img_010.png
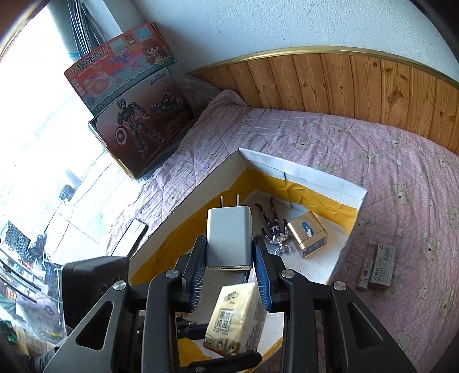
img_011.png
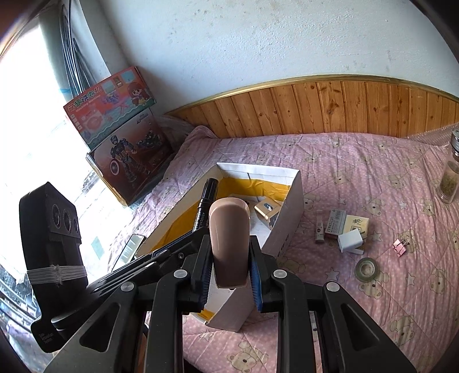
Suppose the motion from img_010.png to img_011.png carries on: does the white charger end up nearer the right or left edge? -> right
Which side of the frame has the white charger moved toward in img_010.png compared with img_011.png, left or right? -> left
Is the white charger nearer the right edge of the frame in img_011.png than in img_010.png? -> yes
